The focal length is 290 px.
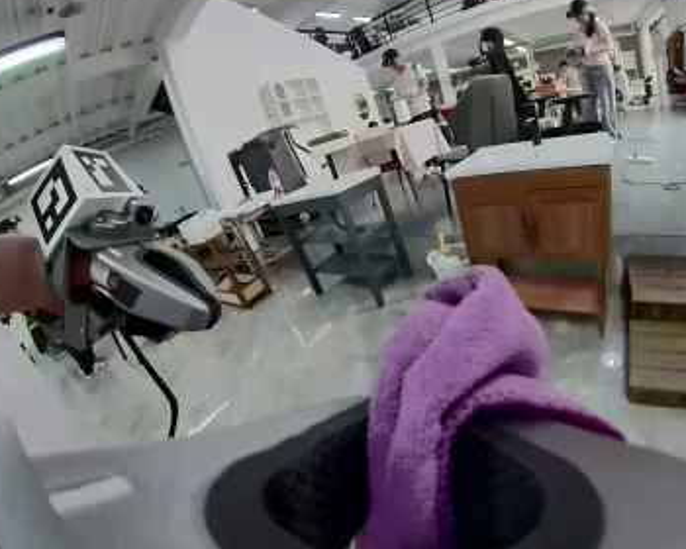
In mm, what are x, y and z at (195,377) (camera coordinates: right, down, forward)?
(-1047, 714, 2012)

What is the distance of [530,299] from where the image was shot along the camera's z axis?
1194 millimetres

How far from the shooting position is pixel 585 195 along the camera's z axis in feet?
2.452

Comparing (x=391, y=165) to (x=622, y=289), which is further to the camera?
(x=391, y=165)

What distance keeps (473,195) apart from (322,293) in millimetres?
1561

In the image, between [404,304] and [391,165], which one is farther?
[391,165]

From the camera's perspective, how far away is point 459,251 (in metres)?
1.695

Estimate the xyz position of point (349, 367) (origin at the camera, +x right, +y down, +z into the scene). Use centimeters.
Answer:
(2.6, 48.7, 153.8)

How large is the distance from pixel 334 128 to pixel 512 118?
420.4 cm

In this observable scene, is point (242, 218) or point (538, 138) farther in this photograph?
point (242, 218)

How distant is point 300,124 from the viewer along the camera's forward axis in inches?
181.20

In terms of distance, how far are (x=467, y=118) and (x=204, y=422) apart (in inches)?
86.42

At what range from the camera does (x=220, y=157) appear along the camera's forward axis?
329.7 centimetres

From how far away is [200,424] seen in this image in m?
1.567

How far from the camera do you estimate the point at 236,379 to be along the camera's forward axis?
72.07 inches

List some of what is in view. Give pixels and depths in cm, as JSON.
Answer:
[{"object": "cloth", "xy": [440, 397], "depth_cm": 7.4}]

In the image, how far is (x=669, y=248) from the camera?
83.8 centimetres

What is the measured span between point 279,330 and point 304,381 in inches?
25.37
